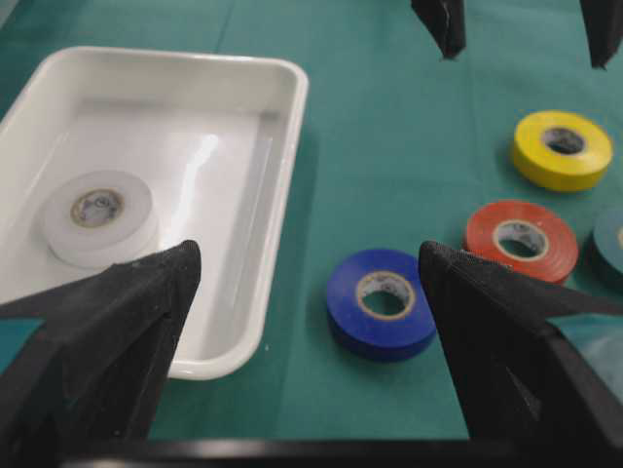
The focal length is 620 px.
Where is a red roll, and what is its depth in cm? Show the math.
Location: (524, 223)
Endpoints: (472, 216), (576, 258)
Apparent size = sqrt((576 - 472)^2 + (258 - 216)^2) = 112 px
Physical size: about 7.3 cm
Depth = focal length * physical size / apparent size = 620 * 7.3 / 112 = 40.4 cm
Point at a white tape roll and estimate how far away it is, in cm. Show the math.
Location: (100, 219)
Endpoints: (44, 231), (153, 207)
Apparent size = sqrt((153 - 44)^2 + (231 - 207)^2) = 112 px
Physical size: about 7.4 cm
Depth = focal length * physical size / apparent size = 620 * 7.4 / 112 = 41.0 cm
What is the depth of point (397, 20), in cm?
63.2
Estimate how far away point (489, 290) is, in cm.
11.9
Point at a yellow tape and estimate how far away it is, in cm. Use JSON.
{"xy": [561, 151], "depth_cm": 50.8}
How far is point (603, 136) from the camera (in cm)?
49.1
